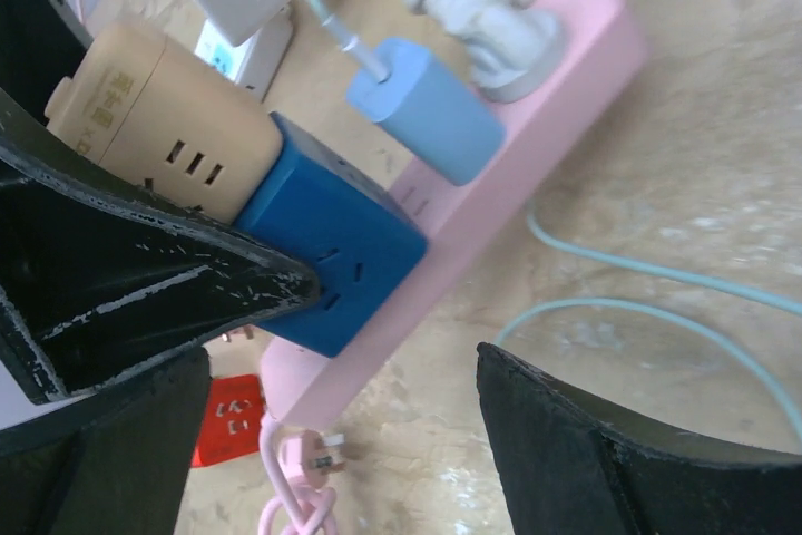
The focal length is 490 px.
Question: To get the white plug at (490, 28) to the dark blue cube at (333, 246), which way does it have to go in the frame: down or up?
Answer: down

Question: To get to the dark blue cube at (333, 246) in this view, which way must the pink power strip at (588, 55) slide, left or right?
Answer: left

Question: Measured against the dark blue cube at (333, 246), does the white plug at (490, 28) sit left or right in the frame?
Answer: right

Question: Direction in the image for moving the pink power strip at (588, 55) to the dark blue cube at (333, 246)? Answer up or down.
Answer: down

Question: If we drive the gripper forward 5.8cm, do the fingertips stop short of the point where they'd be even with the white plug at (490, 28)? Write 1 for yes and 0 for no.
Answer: 1

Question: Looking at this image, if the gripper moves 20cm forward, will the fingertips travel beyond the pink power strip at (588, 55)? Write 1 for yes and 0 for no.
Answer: 1

